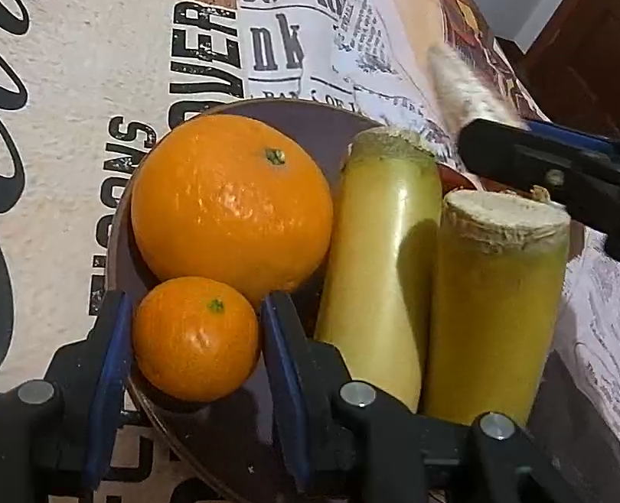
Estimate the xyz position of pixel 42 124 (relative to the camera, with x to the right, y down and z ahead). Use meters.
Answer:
(-0.113, -0.053, 0.173)

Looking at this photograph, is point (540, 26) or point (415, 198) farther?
point (540, 26)

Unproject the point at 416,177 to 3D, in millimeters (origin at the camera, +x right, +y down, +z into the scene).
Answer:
(34, -22, 145)

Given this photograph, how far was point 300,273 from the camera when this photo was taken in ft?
0.477

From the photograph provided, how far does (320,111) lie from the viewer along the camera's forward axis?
23.1 cm

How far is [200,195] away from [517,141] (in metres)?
0.100

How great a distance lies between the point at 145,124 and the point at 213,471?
0.153m

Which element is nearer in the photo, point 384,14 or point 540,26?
point 384,14

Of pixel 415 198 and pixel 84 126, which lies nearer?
pixel 415 198

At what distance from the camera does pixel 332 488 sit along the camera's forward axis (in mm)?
74

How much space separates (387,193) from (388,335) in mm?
43

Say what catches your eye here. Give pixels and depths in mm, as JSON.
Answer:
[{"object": "larger glossy orange", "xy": [232, 205], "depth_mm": 130}]

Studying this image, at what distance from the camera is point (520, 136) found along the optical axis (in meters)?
0.137

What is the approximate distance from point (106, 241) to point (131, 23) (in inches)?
5.77

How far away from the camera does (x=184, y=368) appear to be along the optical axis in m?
0.106

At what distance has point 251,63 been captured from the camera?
26.0 cm

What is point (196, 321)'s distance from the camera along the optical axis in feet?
0.356

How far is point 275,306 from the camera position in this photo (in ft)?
0.378
